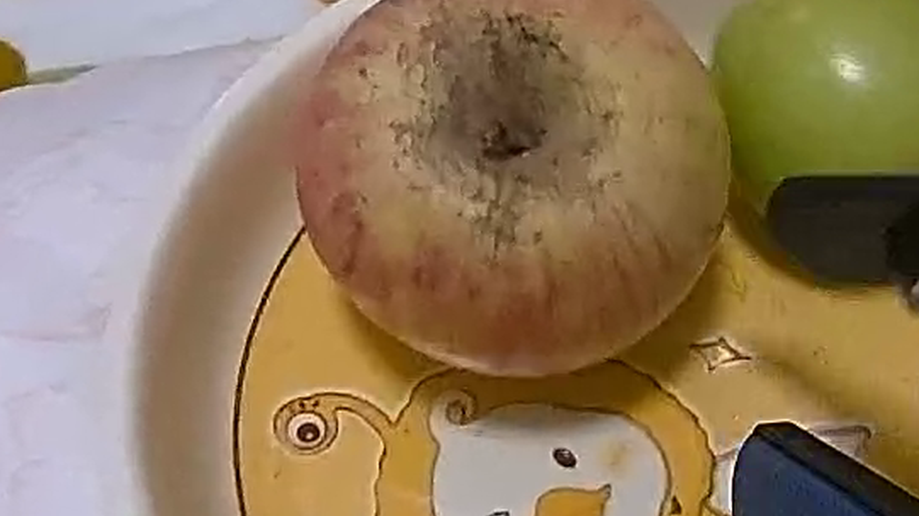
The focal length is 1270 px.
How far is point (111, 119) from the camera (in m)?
0.296
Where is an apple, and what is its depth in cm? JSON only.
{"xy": [507, 143], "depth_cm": 19.6}
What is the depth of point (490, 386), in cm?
23.5
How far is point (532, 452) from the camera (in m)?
0.226
